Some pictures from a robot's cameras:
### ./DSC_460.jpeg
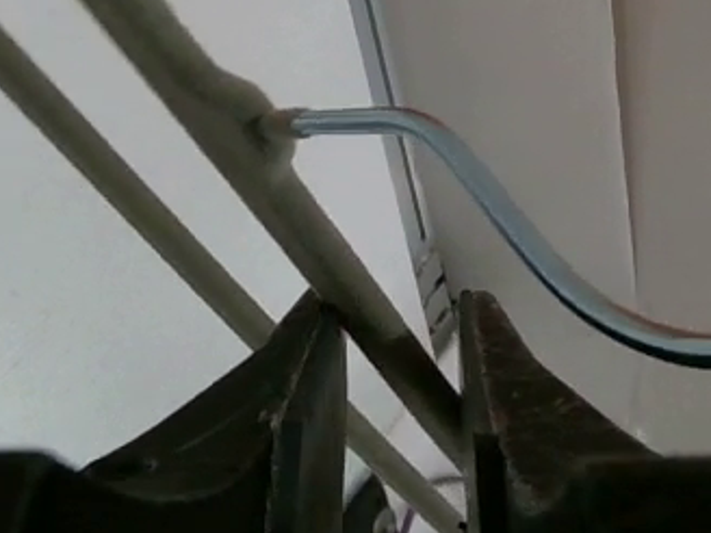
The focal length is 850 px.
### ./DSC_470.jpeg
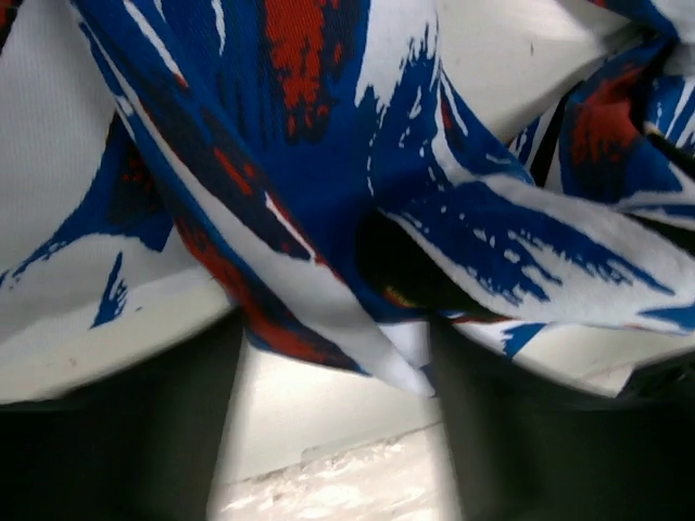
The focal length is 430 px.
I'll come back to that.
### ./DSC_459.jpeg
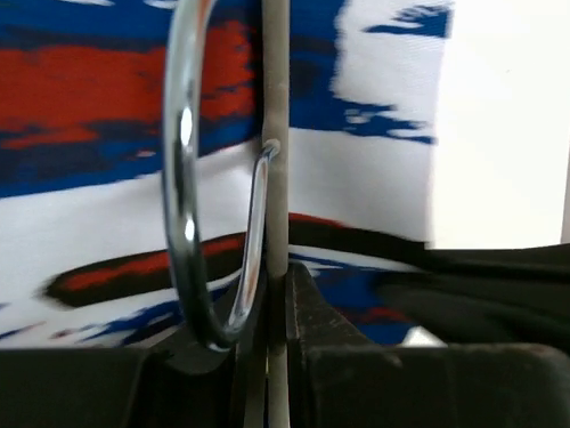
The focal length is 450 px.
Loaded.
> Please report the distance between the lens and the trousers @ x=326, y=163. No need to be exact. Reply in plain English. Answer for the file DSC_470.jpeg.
From the lens, the trousers @ x=326, y=163 are about 16 centimeters away.
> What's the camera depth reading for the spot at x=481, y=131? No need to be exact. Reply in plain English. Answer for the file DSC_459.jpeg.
The camera sees the spot at x=481, y=131 at a depth of 34 centimeters.
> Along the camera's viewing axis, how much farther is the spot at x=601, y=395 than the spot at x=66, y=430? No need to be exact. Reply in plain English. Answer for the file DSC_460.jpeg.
Seen from the camera, the spot at x=601, y=395 lies further off than the spot at x=66, y=430 by about 37 centimeters.
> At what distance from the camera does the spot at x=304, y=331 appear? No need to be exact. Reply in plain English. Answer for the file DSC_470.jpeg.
The spot at x=304, y=331 appears at a camera distance of 14 centimeters.
